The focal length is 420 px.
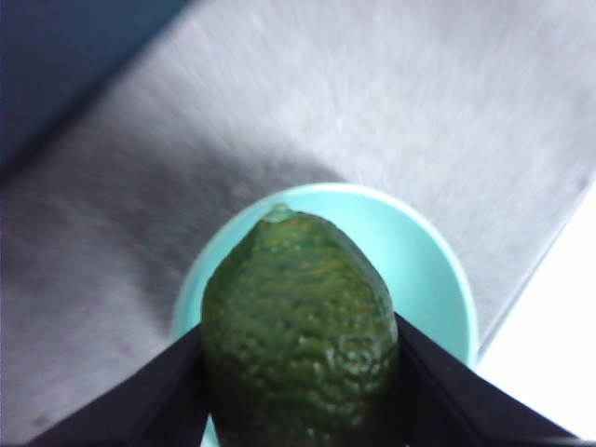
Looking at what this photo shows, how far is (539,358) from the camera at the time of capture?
25.2cm

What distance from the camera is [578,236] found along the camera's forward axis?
26.9cm

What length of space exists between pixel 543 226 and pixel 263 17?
0.681 ft

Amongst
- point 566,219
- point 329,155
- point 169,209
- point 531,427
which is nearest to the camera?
point 531,427

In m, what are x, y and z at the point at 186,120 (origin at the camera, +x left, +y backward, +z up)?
(0.061, -0.217, 0.053)

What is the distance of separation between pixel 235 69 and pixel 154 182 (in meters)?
0.074

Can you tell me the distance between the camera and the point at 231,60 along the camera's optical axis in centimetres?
22.6

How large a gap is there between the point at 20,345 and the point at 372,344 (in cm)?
17.3

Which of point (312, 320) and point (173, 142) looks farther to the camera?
point (173, 142)

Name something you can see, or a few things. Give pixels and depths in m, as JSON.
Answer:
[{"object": "bowl", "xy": [428, 280], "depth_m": 0.194}, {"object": "avocado", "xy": [298, 326], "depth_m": 0.088}]

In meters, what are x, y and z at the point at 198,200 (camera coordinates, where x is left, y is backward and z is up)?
(0.054, -0.214, 0.012)

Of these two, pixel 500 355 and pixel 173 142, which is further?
pixel 500 355

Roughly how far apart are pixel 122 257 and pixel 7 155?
2.73 inches

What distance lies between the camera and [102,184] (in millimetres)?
204

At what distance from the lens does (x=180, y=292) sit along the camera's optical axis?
0.204 meters

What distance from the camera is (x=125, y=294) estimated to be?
0.660 feet

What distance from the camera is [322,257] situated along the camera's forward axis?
0.101 metres

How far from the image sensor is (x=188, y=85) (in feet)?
0.720
